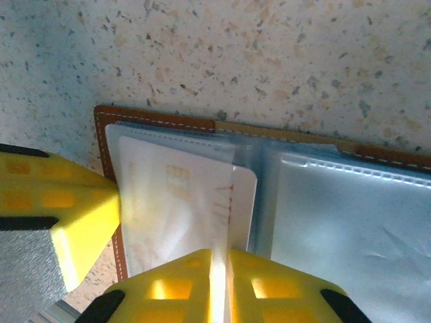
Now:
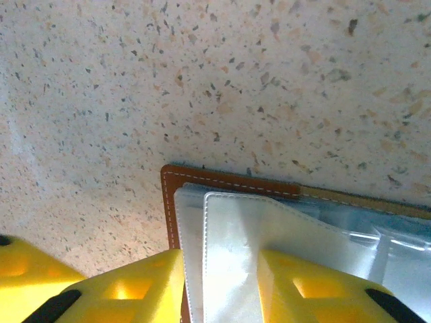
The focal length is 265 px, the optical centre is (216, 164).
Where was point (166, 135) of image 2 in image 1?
[78, 77]
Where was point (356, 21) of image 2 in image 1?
out of view
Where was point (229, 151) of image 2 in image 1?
[131, 85]
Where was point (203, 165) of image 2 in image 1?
[112, 103]
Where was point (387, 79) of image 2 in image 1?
out of view
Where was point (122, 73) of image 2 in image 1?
[33, 17]
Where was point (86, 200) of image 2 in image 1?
hidden
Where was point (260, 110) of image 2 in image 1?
[148, 37]
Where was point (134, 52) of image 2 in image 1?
out of view
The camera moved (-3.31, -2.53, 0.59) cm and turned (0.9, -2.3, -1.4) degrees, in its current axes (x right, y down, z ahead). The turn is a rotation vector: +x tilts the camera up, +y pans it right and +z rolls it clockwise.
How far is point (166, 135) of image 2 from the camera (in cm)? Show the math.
Same point in image 1: (78, 77)
Lens distortion: small
Corrected for the turn = (78, 77) rotated by (-0.9, 2.3, 1.4) degrees = (94, 80)
Disparity in x = 94 - 166 = -72 px
Pixels from centre = 94 - 216 = -122 px
Depth = (focal length * move right - pixels from centre * move ahead) / disparity = (265 * (-3.31) - (-122) * 0.59) / (-72) = (-877.15 - (-71.98)) / (-72) = -805.17 / (-72) = 11.2 cm
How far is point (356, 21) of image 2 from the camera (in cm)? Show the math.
Same point in image 1: out of view, so can't triangulate
Estimated depth ≈ 6.5 cm
